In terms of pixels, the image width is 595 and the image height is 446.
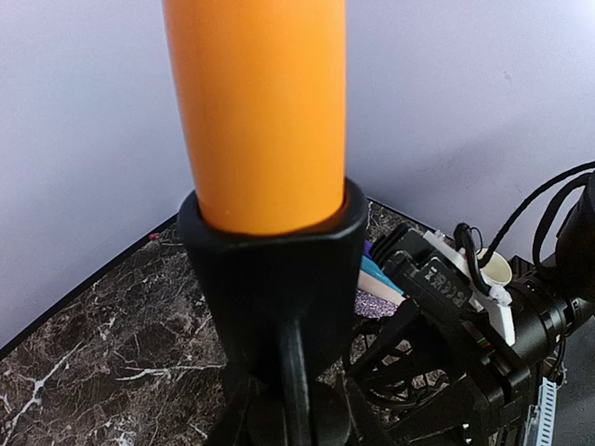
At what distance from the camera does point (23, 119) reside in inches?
11.48

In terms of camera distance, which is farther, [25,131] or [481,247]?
[481,247]

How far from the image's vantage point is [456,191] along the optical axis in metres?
0.702

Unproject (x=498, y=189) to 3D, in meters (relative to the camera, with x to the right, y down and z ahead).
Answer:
(0.490, -0.083, 0.636)

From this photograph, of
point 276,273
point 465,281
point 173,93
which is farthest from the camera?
point 173,93

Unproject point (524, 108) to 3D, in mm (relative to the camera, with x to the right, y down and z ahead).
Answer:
(496, -245, 516)

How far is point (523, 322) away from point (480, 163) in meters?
0.603

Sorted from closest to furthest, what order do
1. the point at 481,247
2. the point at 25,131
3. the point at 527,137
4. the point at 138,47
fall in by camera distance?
the point at 25,131 < the point at 138,47 < the point at 527,137 < the point at 481,247

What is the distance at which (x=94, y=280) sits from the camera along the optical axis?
0.482m

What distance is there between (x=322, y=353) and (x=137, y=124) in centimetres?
51.3

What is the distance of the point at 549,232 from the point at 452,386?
0.801 meters

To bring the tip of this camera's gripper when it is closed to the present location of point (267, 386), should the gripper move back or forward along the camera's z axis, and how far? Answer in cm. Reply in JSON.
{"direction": "back", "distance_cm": 2.2}

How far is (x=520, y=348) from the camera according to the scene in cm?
14.4

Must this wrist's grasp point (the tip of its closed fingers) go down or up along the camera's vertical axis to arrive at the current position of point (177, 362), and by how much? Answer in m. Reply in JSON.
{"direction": "down", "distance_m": 0.143}

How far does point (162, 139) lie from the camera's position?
536mm

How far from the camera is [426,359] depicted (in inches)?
7.81

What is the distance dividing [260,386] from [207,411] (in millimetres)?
370

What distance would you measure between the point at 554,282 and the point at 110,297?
56.8cm

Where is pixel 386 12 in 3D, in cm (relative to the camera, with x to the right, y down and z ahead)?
(21.2, -46.5, 57.2)

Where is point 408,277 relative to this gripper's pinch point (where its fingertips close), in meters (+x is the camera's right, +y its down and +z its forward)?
(0.048, -0.032, 0.036)

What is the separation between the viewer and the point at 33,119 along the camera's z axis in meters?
0.304

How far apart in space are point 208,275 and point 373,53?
0.733 metres

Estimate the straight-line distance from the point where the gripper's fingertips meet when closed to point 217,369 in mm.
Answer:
367

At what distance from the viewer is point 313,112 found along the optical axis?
49 millimetres

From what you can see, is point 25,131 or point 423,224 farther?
point 423,224

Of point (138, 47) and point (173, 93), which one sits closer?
point (138, 47)

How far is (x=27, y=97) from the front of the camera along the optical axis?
0.927ft
